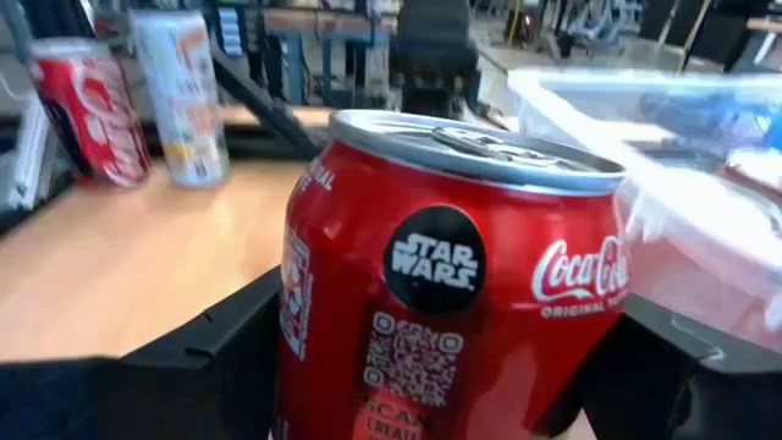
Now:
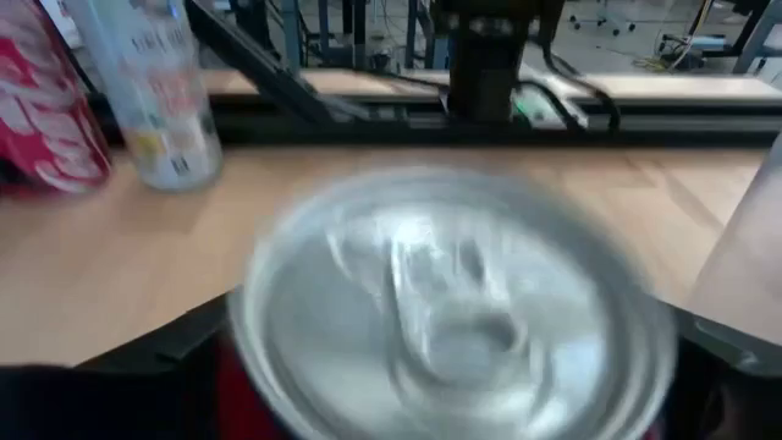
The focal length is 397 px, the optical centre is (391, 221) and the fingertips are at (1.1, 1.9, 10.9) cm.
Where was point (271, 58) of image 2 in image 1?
[270, 99]
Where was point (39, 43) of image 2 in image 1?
[117, 85]
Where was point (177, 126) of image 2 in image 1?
[201, 142]
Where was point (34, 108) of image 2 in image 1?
[110, 126]
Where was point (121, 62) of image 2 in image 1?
[169, 99]
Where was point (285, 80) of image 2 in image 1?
[278, 115]
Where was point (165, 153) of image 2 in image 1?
[191, 160]
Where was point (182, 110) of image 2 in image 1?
[206, 131]
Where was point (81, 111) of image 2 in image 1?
[136, 131]
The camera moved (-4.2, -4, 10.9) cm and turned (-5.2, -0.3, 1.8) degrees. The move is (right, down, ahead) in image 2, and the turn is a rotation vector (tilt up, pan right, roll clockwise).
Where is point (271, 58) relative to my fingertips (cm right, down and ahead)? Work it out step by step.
Match in image 1: (270, 99)
Lens distortion: small
With the camera's turn undone = (270, 99) rotated by (5.2, 0.3, -1.8) degrees = (264, 63)
Shift in x = 264 - 271 = -7 px, too small to triangulate
Depth ≈ 30.0 cm
Right of the camera = (x - centre x) × depth / focal length = (271 - 391) × 30.0 / 397 = -9.1 cm
Down from the camera = (y - centre y) × depth / focal length = (58 - 221) × 30.0 / 397 = -12.3 cm
Offset = (right, down, depth) - fingertips = (-9.1, -12.3, 30.0) - (1.1, 1.9, 10.9) = (-10.2, -14.2, 19.1) cm
Would closing now pinch that exact spot? no
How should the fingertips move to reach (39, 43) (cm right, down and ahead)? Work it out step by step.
Match in image 1: (117, 85)
Lens distortion: small
With the camera's turn undone = (117, 85) rotated by (5.2, 0.3, -1.8) degrees = (106, 53)
Shift in x = 106 - 39 = 67 px
Pixels from centre = 106 - 391 = -285 px
Depth = (focal length × move right - pixels from centre × move ahead) / shift = (397 × (-4.2) - (-285) × 10.9) / 67 = (-1667.4 - (-3106.5)) / 67 = 1439.1 / 67 = 21.5 cm
Right of the camera ≈ -19.3 cm
Down from the camera ≈ -9.7 cm
Offset = (right, down, depth) - fingertips = (-19.3, -9.7, 21.5) - (1.1, 1.9, 10.9) = (-20.4, -11.6, 10.6) cm
Would closing now pinch that exact spot? no
